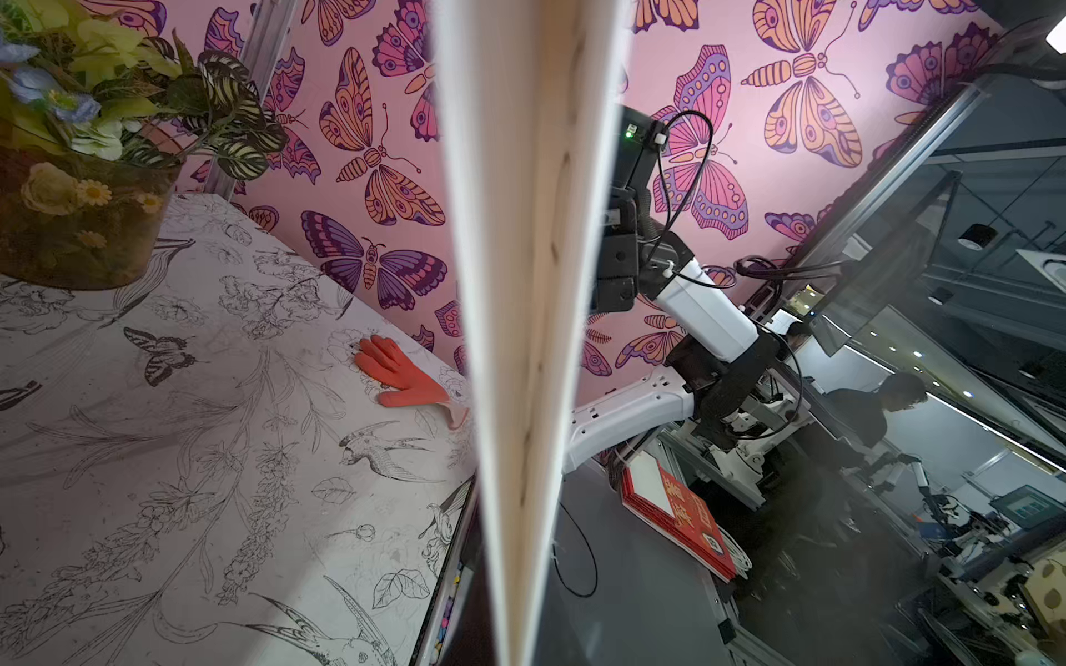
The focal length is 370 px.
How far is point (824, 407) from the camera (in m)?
0.591
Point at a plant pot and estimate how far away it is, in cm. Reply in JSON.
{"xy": [83, 206], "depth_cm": 39.6}
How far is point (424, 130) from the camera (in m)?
0.694
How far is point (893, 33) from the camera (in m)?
0.554
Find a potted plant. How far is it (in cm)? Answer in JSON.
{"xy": [94, 86], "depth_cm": 36.3}
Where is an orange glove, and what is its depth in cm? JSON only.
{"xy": [383, 359], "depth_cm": 64.2}
